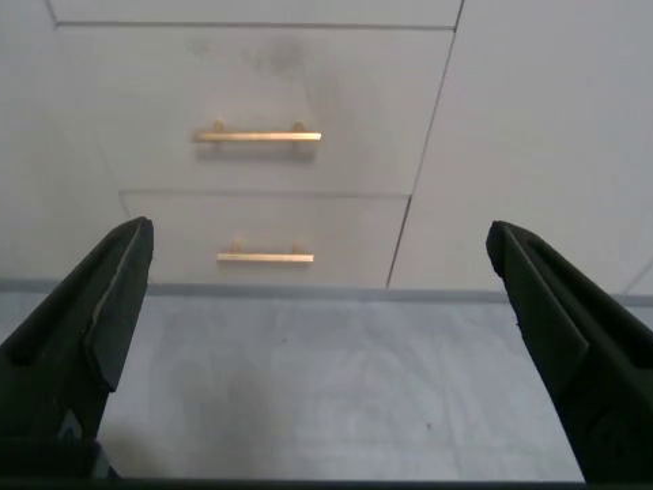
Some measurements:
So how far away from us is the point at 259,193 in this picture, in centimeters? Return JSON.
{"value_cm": 59.6}
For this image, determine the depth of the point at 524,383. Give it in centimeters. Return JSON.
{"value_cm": 78.6}
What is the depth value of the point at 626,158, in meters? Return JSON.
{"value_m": 0.586}
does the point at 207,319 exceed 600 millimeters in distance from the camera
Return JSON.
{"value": true}
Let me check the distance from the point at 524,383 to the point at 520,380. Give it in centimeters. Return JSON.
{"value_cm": 0.7}
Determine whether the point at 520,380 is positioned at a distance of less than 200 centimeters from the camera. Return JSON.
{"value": true}
